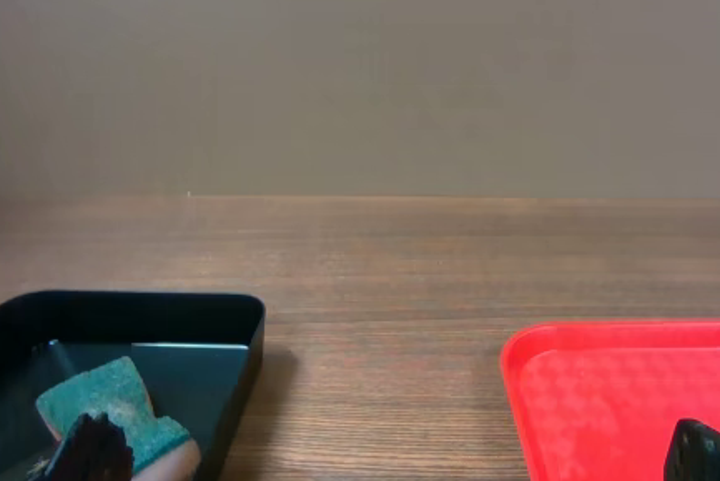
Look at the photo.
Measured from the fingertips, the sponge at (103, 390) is 26.7 cm away.
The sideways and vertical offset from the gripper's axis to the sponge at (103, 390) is 16.5 cm to the left and 12.6 cm down.
